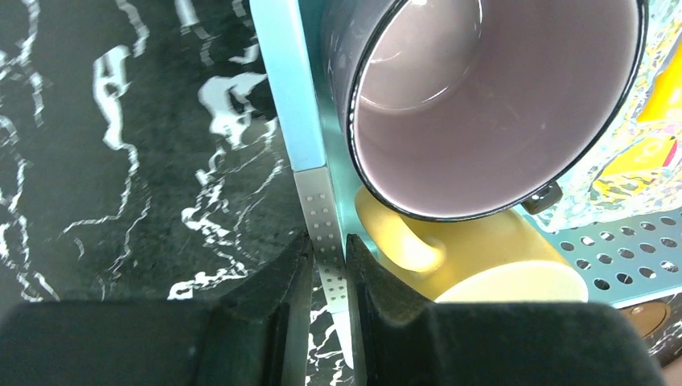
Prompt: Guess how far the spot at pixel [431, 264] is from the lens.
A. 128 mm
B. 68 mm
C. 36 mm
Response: A

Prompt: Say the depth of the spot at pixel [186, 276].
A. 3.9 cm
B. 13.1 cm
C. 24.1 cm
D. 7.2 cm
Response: C

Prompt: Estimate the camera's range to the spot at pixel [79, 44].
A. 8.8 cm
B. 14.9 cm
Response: B

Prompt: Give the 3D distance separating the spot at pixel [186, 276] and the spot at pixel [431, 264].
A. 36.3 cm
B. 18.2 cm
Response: B

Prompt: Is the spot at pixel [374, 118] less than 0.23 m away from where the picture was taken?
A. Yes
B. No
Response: A

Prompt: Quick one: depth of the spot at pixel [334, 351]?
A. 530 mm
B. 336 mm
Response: B

